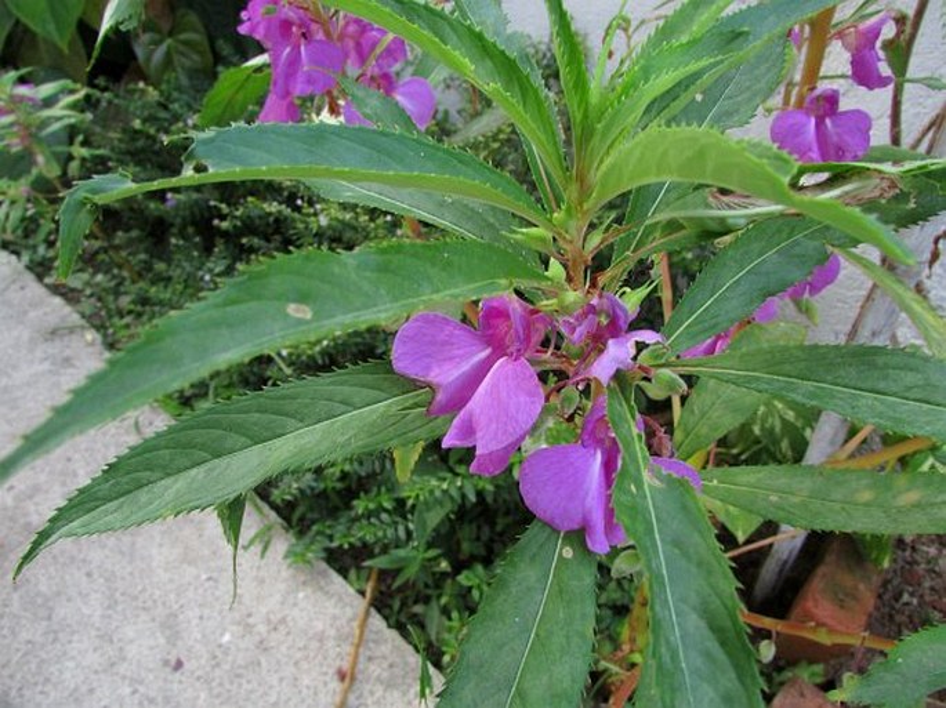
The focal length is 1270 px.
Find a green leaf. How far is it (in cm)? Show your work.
Location: (307, 164)
Endpoints: (66, 198), (514, 181)
Apparent size = sqrt((514 - 66)**2 + (198 - 181)**2) = 448 px
Physical size ~ 9.5 cm
Depth = focal length * physical size / apparent size = 1270 * 9.5 / 448 = 26.9 cm
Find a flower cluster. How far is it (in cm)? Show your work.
Location: (519, 400)
Endpoints: (428, 312), (622, 541)
Apparent size = sqrt((622 - 428)**2 + (541 - 312)**2) = 300 px
Physical size ~ 7.0 cm
Depth = focal length * physical size / apparent size = 1270 * 7.0 / 300 = 29.6 cm
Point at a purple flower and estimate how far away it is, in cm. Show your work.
Location: (586, 482)
Endpoints: (525, 501), (685, 463)
Apparent size = sqrt((685 - 525)**2 + (501 - 463)**2) = 164 px
Physical size ~ 4.0 cm
Depth = focal length * physical size / apparent size = 1270 * 4.0 / 164 = 31.0 cm
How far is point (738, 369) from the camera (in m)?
0.321
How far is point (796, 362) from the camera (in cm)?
31.7
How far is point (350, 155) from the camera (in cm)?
27.0
